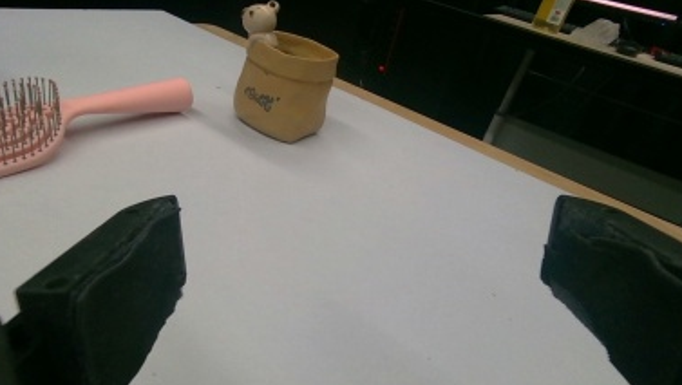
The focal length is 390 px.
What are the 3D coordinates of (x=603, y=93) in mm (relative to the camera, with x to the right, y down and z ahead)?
(973, -370, 1469)

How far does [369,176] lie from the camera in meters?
0.33

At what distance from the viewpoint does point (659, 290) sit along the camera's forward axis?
63 mm

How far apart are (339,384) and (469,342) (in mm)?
78

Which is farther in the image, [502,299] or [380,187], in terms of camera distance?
[380,187]

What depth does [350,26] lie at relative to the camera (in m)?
1.55

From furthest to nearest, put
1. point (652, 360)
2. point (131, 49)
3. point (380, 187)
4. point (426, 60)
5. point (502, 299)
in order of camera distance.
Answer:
point (426, 60), point (131, 49), point (380, 187), point (502, 299), point (652, 360)

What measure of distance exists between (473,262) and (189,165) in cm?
21.0

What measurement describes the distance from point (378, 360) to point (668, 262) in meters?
0.15

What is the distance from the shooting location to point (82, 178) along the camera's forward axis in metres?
0.24

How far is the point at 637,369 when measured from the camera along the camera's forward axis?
0.07 m

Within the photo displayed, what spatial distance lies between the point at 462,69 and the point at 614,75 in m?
0.75

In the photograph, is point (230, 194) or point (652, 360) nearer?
point (652, 360)

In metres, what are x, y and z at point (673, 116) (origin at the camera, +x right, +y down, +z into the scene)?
(1.153, -0.264, 1.380)

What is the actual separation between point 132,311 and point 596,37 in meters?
1.33

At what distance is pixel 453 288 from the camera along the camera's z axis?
0.24 metres

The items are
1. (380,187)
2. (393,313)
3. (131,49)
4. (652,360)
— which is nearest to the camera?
(652,360)

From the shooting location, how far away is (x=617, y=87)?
1.45 m

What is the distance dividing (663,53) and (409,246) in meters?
1.49

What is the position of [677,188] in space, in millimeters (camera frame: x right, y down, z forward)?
(1182, -13, 1405)

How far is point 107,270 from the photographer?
0.06 metres

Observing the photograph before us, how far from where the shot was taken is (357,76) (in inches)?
73.48

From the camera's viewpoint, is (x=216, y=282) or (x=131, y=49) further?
(x=131, y=49)
